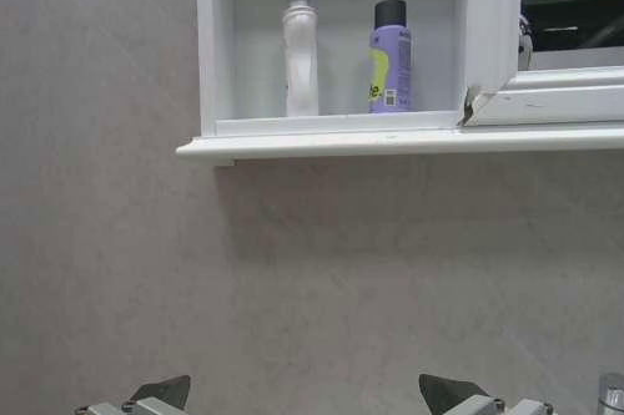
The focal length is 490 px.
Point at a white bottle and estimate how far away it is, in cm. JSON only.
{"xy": [298, 16], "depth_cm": 52.3}
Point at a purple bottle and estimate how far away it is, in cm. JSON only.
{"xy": [391, 41], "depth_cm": 50.1}
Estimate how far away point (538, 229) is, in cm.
57.2
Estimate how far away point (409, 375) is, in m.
0.625
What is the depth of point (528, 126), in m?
0.462
